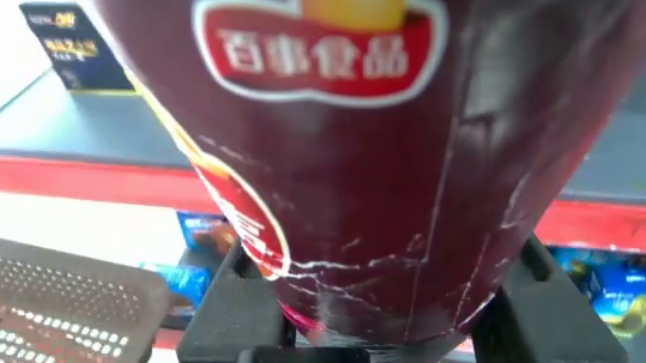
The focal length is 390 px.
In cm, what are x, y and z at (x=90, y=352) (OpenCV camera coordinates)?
(-20.6, 15.2, 36.3)

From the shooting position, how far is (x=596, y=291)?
22.04 inches

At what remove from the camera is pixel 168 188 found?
36.3cm

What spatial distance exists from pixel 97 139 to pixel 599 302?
67.1 cm

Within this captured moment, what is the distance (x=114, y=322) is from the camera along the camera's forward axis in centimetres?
35.7

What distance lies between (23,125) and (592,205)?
0.526 m

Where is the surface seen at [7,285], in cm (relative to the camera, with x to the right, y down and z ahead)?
(-28.7, 9.5, 37.6)

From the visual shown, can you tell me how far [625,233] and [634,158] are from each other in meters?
0.081

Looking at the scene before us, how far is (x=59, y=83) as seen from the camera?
464 millimetres

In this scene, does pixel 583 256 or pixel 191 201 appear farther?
pixel 583 256

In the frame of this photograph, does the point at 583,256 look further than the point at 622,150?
Yes

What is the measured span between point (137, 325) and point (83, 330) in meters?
0.071

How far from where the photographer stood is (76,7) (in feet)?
1.265

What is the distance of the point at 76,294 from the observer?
0.360 metres

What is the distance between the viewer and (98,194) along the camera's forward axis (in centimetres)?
38.5

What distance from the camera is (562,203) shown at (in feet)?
1.010

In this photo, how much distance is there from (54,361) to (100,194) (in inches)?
5.96

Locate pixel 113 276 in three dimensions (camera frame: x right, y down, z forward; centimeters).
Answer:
(-17.6, 8.0, 34.4)

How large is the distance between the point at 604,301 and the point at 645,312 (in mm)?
69

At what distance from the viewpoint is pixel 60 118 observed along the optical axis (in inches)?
16.19

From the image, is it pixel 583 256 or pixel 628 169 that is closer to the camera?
pixel 628 169
